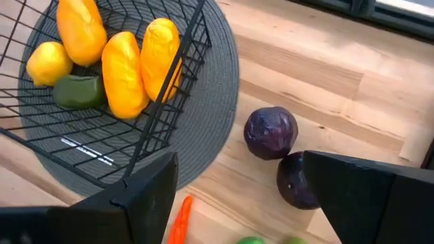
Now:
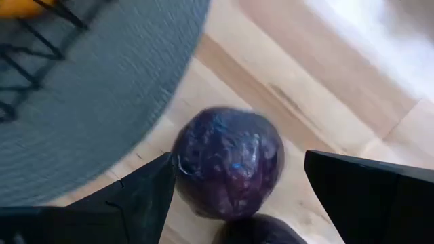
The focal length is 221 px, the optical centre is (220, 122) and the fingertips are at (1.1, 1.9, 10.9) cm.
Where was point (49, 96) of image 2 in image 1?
[180, 130]
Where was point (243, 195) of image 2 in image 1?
[278, 137]
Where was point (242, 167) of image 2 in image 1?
[274, 126]
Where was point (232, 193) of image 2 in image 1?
[275, 138]
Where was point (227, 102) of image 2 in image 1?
[261, 106]
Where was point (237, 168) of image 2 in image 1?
[273, 127]
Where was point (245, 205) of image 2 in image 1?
[283, 140]
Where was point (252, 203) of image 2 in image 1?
[286, 139]
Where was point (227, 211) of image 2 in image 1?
[275, 147]
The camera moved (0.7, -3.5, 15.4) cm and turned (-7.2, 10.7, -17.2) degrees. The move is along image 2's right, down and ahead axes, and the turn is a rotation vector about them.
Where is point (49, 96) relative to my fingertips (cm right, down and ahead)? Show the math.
Match in image 1: (180, 130)
Lens distortion: small
With the camera's turn undone = (180, 130) rotated by (7.2, -10.7, 17.2) degrees = (139, 83)
Shift in x = 139 - 49 = 90 px
Pixels from centre = 139 - 220 = -81 px
Depth = (focal length × move right - pixels from centre × move ahead) / shift = (221 × 0.7 - (-81) × 15.4) / 90 = (154.7 - (-1247.4)) / 90 = 1402.1 / 90 = 15.6 cm
Right of the camera = (x - centre x) × depth / focal length = (49 - 220) × 15.6 / 221 = -12.1 cm
Down from the camera = (y - centre y) × depth / focal length = (96 - 122) × 15.6 / 221 = -1.8 cm
Offset = (right, down, depth) - fingertips = (-12.1, -1.8, 15.6) - (1.1, 1.9, 10.9) = (-13.2, -3.7, 4.7) cm
Between the fingers? no
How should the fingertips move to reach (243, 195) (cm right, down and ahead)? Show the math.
Match in image 1: (278, 137)
Lens distortion: small
With the camera's turn undone = (278, 137) rotated by (7.2, -10.7, 17.2) degrees = (233, 119)
Shift in y = 119 - 195 = -76 px
Pixels from centre = 119 - 122 = -3 px
Depth = (focal length × move down - pixels from centre × move ahead) / shift = (221 × (-3.5) - (-3) × 15.4) / (-76) = (-773.5 - (-46.2)) / (-76) = -727.3 / (-76) = 9.6 cm
Right of the camera = (x - centre x) × depth / focal length = (243 - 220) × 9.6 / 221 = 1.0 cm
Down from the camera = (y - centre y) × depth / focal length = (195 - 122) × 9.6 / 221 = 3.2 cm
Offset = (right, down, depth) - fingertips = (1.0, 3.2, 9.6) - (1.1, 1.9, 10.9) = (-0.1, 1.3, -1.3) cm
Between the fingers? yes
